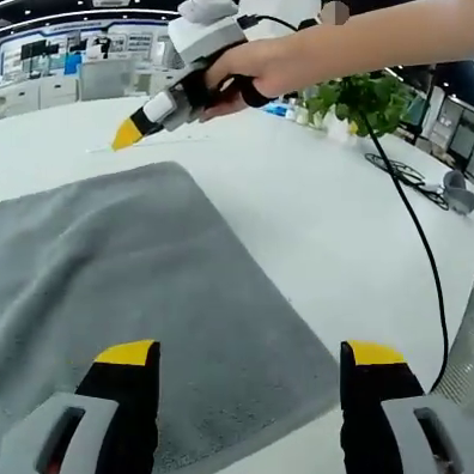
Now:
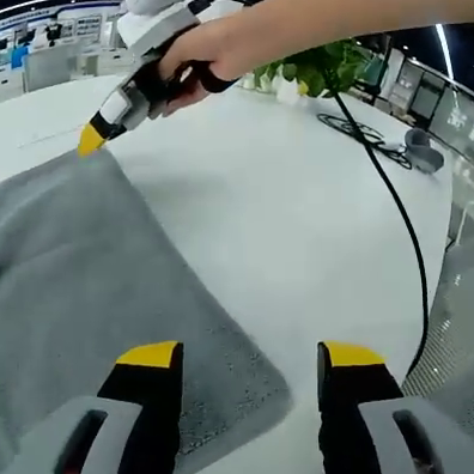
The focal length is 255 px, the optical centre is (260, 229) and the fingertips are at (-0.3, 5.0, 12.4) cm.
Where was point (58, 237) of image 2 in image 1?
[141, 239]
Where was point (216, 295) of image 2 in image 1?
[287, 299]
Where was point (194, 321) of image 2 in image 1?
[270, 320]
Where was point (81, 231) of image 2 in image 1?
[164, 236]
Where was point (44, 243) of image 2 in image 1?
[129, 243]
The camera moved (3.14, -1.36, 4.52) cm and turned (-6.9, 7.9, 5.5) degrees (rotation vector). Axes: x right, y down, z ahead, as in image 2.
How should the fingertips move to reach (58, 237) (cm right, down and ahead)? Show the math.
Same point in image 1: (141, 239)
Lens distortion: too large to triangulate
Depth by eye ~ 17.6 cm
Right of the camera ~ -18.2 cm
Down from the camera ~ 0.8 cm
From the fingertips = (right, down, depth) - fingertips = (-18.2, 0.8, 17.6) - (-0.3, 5.0, 12.4) = (-17.9, -4.2, 5.2) cm
Between the fingers? no
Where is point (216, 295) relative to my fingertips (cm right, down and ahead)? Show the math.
Same point in image 1: (287, 299)
Lens distortion: too large to triangulate
Depth by eye ~ 18.2 cm
Right of the camera ~ -3.3 cm
Down from the camera ~ 4.9 cm
From the fingertips = (right, down, depth) - fingertips = (-3.3, 4.9, 18.2) - (-0.3, 5.0, 12.4) = (-3.0, -0.1, 5.8) cm
Between the fingers? no
